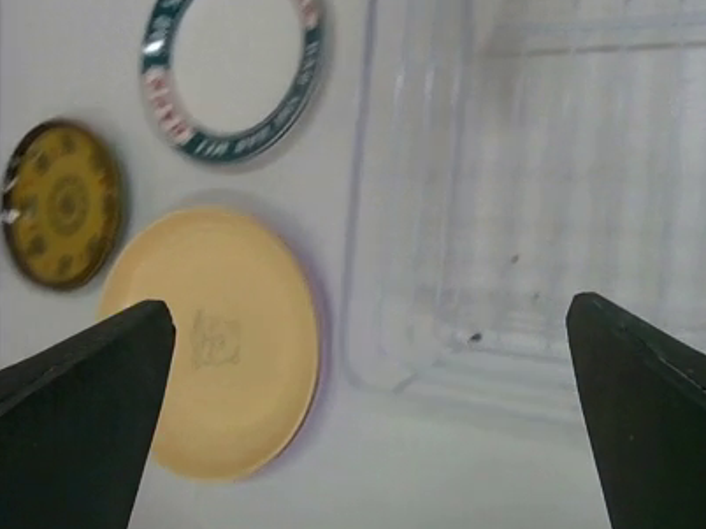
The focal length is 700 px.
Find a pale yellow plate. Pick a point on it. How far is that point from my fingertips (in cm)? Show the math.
Where the fingertips would meet: at (368, 311), depth ~ 14.9 cm
Pale yellow plate: at (227, 276), depth ~ 52.6 cm
Ahead = object depth - fingertip depth = 52.6 - 14.9 = 37.7 cm
Right of the fingertips ~ -12.0 cm
Down from the fingertips ~ 2.3 cm
Straight-line distance = sqrt(ahead**2 + right**2 + down**2) = sqrt(37.7**2 + (-12.0)**2 + 2.3**2) = 39.6 cm
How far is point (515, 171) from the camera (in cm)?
43.8
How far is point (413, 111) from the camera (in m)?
0.474
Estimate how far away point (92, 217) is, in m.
0.595
